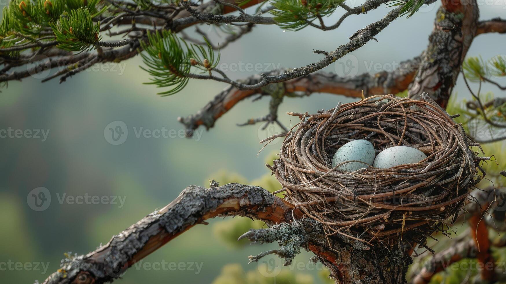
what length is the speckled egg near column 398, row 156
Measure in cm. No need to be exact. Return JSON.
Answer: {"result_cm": 3}
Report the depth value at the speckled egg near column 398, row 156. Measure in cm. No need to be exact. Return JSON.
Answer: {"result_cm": 31}
